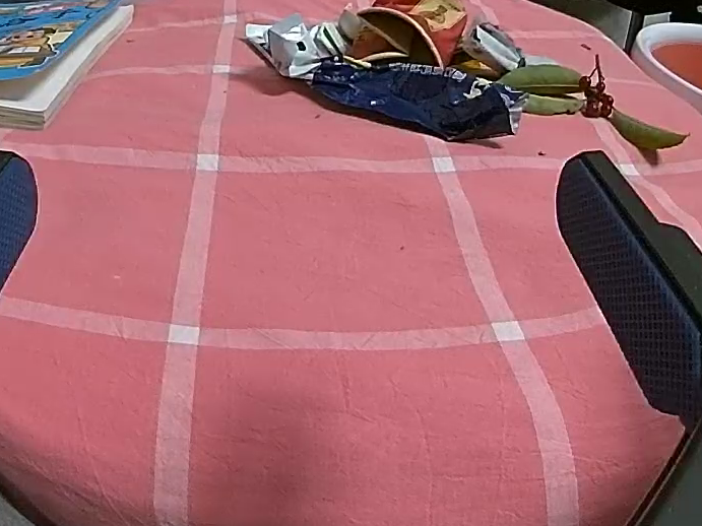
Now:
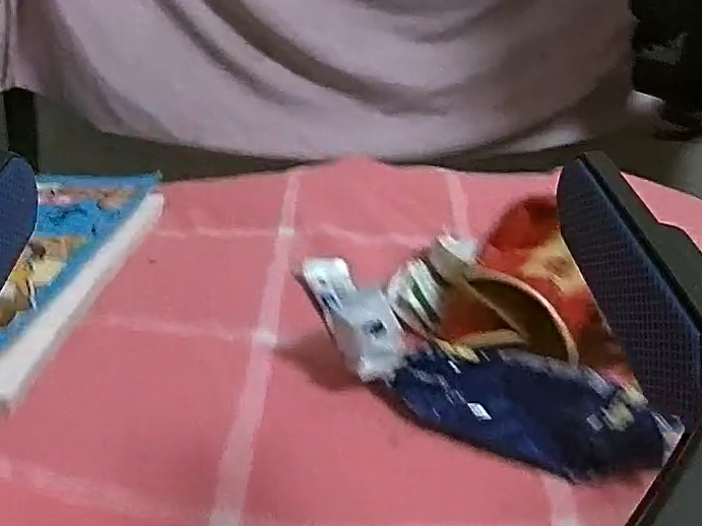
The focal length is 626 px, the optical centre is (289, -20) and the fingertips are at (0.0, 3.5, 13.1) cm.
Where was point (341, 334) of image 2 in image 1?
[273, 49]
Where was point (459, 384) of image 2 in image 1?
[361, 85]
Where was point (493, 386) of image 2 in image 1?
[384, 85]
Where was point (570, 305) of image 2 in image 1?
[442, 38]
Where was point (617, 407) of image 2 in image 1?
[473, 90]
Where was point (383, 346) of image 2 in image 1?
[306, 56]
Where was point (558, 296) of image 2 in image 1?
[431, 29]
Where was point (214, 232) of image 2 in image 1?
[175, 24]
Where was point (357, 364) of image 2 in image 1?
[286, 68]
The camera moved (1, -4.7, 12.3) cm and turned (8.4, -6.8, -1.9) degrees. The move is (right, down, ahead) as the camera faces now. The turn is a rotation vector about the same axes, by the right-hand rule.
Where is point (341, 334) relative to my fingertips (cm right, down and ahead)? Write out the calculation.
Match in image 1: (273, 49)
Lens distortion: too large to triangulate
Depth by eye ≈ 21.4 cm
Right of the camera ≈ 2.0 cm
Down from the camera ≈ 13.8 cm
Offset = (right, down, depth) − fingertips = (2.0, 13.8, 21.4) − (0.0, 3.5, 13.1) = (2.0, 10.3, 8.3) cm
Between the fingers? no
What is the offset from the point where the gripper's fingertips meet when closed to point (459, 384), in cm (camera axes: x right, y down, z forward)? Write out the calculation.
Match in image 1: (361, 85)
Lens distortion: too large to triangulate
Depth by eye ≈ 19.1 cm
Right of the camera ≈ 6.3 cm
Down from the camera ≈ 15.1 cm
Offset = (right, down, depth) − fingertips = (6.3, 15.1, 19.1) − (0.0, 3.5, 13.1) = (6.3, 11.6, 6.0) cm
Between the fingers? no
